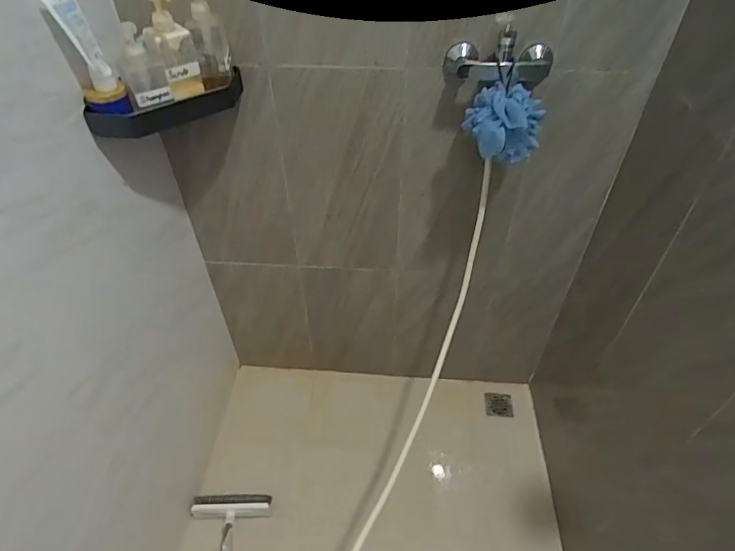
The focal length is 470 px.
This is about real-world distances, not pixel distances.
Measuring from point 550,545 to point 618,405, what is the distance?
50.9 centimetres

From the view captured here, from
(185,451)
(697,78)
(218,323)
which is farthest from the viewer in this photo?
(218,323)

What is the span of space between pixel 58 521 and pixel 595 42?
4.430 ft

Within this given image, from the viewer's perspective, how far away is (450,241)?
125.4 cm

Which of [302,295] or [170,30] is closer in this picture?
[170,30]

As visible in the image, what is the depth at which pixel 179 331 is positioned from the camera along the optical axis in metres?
1.290

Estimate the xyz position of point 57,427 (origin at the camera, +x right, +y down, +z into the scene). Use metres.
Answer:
(-0.551, 0.270, 0.833)

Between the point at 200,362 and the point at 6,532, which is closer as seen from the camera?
the point at 6,532

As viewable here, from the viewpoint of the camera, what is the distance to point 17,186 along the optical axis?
706 millimetres

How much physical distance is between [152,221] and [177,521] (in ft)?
2.725

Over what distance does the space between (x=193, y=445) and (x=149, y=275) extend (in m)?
0.565

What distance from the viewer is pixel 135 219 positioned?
3.305 feet

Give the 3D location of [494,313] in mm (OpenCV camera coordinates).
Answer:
(411, 123, 1517)

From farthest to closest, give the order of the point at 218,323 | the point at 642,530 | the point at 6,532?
the point at 218,323, the point at 642,530, the point at 6,532

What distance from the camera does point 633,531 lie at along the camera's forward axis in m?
0.963

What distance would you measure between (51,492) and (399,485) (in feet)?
2.968

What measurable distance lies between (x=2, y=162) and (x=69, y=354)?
35.2cm

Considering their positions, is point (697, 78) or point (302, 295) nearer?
point (697, 78)

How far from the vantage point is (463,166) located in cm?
110.4

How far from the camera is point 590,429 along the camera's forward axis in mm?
1188

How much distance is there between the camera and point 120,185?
94.0 cm

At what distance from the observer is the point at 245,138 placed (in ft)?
3.606

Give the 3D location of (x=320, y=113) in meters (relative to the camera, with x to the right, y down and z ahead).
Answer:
(-0.105, -0.361, 1.045)
